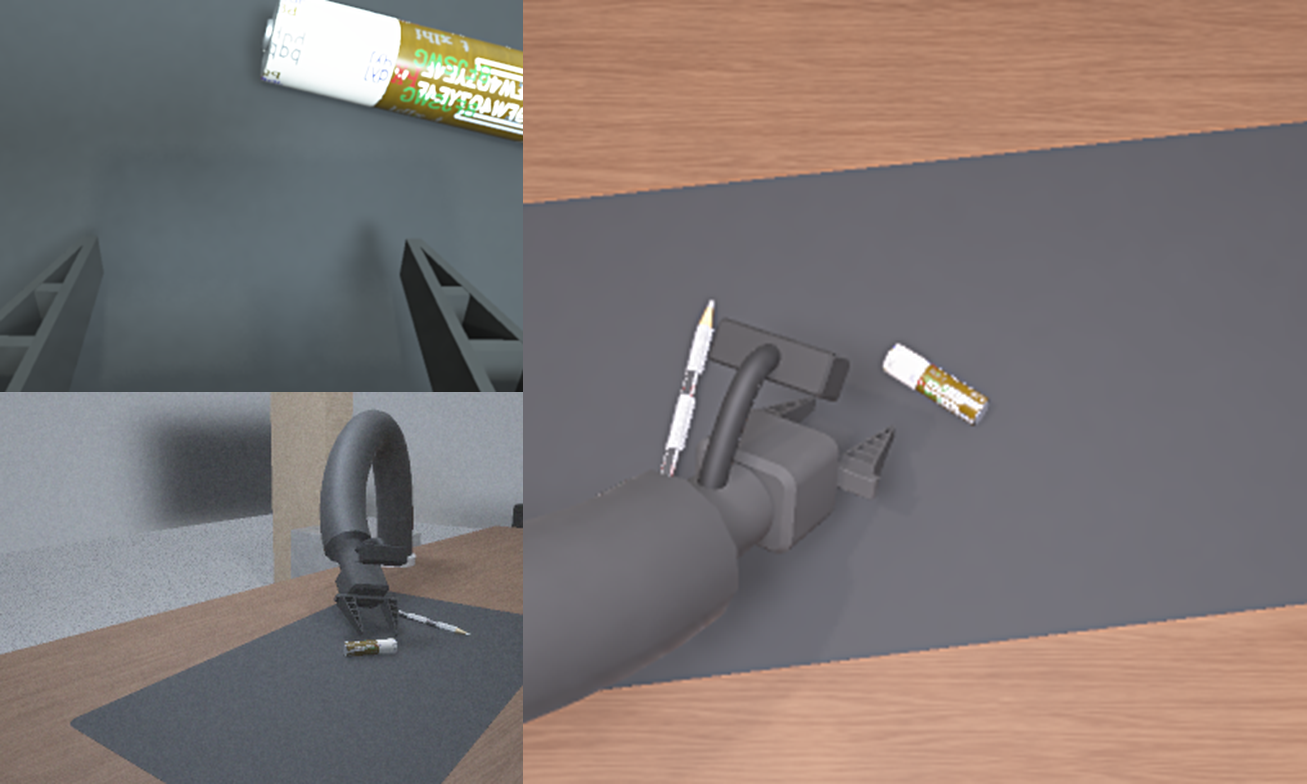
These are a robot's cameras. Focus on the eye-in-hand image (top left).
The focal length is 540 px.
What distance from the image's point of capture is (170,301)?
9.6 centimetres

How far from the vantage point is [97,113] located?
0.106 meters

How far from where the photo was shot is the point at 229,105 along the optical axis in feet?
0.367

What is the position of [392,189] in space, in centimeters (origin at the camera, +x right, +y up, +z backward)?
(2.7, 0.1, -11.2)

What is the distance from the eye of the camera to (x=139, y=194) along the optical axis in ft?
0.333

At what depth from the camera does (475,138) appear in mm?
120

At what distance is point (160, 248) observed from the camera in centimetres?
9.9

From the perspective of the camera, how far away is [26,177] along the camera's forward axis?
0.099 metres

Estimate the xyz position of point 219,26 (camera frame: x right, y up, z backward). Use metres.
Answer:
(-0.009, 0.038, -0.118)

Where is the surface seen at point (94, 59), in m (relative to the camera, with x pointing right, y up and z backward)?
(-0.034, 0.028, -0.109)

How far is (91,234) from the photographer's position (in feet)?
0.320

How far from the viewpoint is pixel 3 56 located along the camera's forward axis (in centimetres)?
10.6
